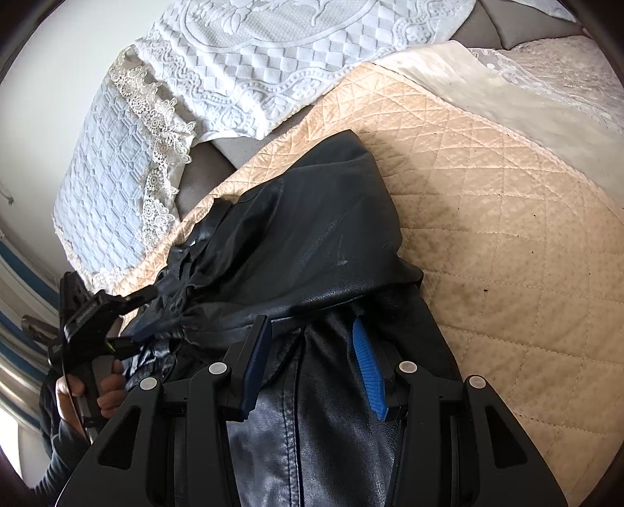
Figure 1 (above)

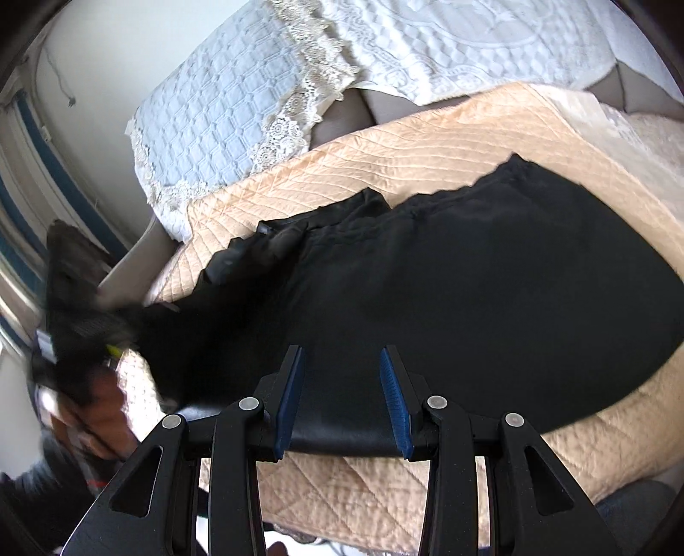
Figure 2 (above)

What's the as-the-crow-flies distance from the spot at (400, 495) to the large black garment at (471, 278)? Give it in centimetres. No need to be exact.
16 centimeters
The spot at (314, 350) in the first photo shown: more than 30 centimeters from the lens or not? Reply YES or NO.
NO
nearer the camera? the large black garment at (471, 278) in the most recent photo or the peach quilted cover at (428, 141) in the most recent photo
the large black garment
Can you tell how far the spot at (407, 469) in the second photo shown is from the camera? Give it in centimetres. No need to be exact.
13 centimeters
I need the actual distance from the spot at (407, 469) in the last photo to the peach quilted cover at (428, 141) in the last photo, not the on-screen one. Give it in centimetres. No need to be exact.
48 centimeters
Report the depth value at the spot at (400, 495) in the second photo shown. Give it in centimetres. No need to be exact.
12 centimeters
